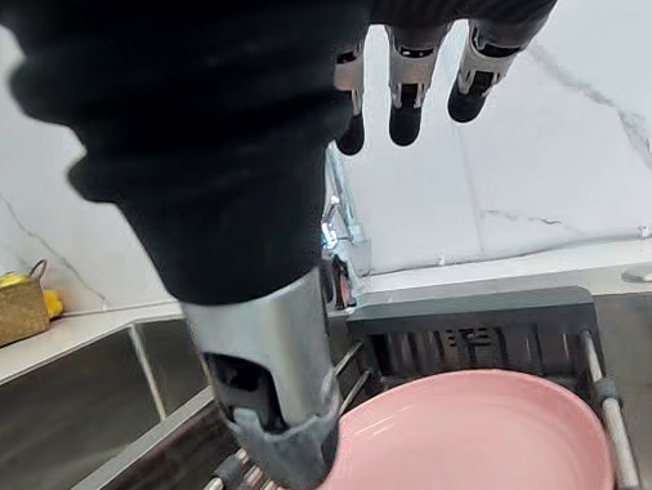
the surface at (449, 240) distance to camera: 18.1 inches
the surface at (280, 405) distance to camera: 2.5 inches
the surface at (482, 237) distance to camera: 17.4 inches
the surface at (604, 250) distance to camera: 15.4 inches
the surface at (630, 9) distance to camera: 14.1 inches
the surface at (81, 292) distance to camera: 31.7 inches
